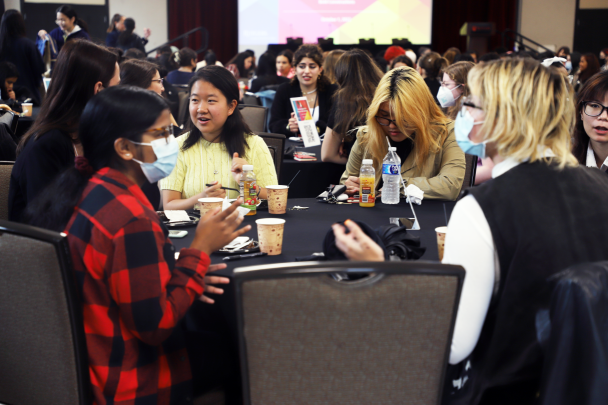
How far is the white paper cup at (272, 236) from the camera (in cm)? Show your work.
Opposite edges: (270, 218), (270, 255)
Actual span parallel to the image plane: about 11.9 cm
Apparent span = 255 - 218 = 37 px
Focal length: about 540 px
Depth = focal length * actual span / apparent span = 540 * 11.9 / 37 = 173.7 cm
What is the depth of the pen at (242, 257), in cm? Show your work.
Opposite edges: (222, 259), (266, 253)
Actual span parallel to the image plane: about 14.0 cm
Apparent span = sqrt((266 - 222)^2 + (259 - 253)^2) = 44 px
Depth = focal length * actual span / apparent span = 540 * 14.0 / 44 = 171.8 cm
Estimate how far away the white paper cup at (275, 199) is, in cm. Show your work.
Opposite edges: (277, 184), (277, 214)
Actual span parallel to the image plane: about 12.0 cm
Apparent span = 214 - 184 = 30 px
Depth = focal length * actual span / apparent span = 540 * 12.0 / 30 = 216.0 cm
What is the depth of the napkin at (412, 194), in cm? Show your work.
Opposite edges: (413, 184), (414, 203)
Actual span parallel to the image plane: about 8.3 cm
Apparent span = sqrt((414 - 413)^2 + (203 - 184)^2) = 19 px
Depth = focal length * actual span / apparent span = 540 * 8.3 / 19 = 235.9 cm
